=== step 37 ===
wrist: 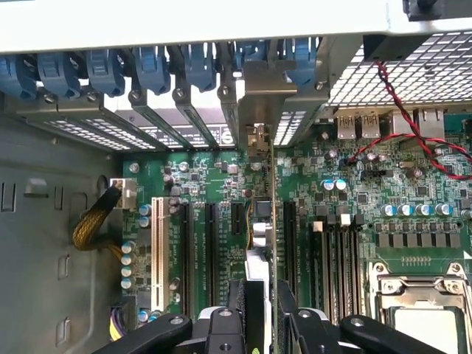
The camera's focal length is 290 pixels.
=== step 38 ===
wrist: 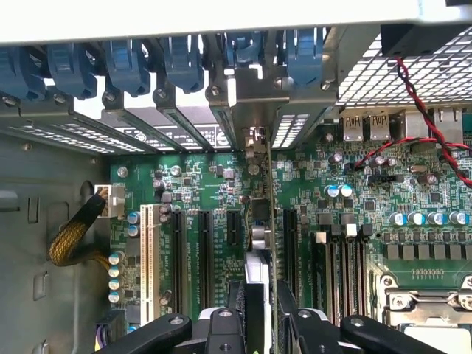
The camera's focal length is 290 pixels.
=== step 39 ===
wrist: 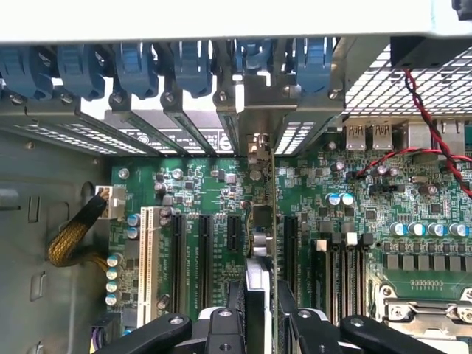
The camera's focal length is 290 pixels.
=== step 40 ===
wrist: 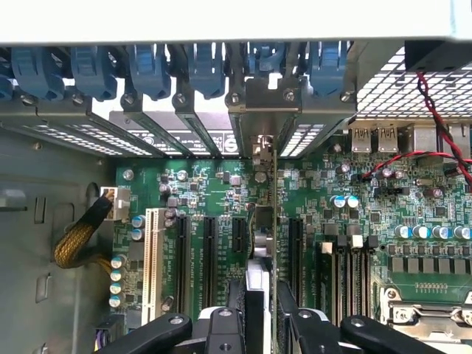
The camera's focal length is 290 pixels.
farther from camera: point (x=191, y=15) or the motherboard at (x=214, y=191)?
the motherboard at (x=214, y=191)
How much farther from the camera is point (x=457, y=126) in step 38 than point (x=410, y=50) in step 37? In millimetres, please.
78 mm
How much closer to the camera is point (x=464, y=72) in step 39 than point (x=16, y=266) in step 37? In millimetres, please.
23 mm
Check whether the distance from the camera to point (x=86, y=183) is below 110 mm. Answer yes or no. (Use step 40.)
no
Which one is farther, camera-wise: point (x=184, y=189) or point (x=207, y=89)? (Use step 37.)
point (x=184, y=189)
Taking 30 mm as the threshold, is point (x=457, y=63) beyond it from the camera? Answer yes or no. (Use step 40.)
yes
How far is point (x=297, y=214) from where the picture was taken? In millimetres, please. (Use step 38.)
208 mm
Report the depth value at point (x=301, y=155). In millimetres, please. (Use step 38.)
215 mm
